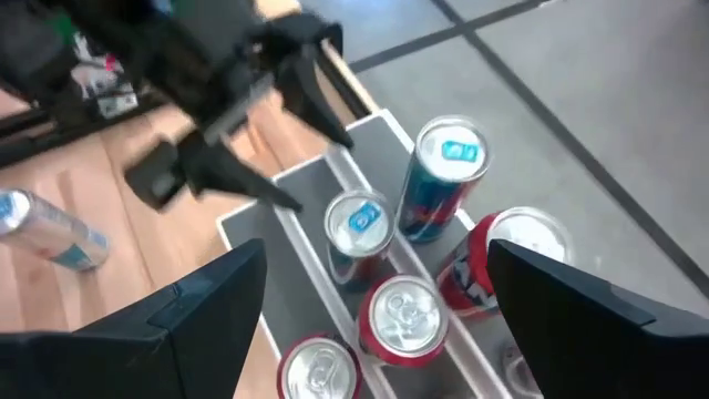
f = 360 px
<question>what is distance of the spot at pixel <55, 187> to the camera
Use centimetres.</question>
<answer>49.5 centimetres</answer>
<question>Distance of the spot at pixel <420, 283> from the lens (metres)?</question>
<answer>0.258 metres</answer>
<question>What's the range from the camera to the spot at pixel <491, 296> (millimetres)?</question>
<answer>243 millimetres</answer>
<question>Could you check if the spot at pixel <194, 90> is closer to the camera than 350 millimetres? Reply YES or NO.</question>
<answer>YES</answer>
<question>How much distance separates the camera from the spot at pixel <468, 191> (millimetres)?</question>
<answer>254 millimetres</answer>
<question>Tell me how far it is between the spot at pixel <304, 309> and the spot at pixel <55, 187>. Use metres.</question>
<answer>0.394 metres</answer>
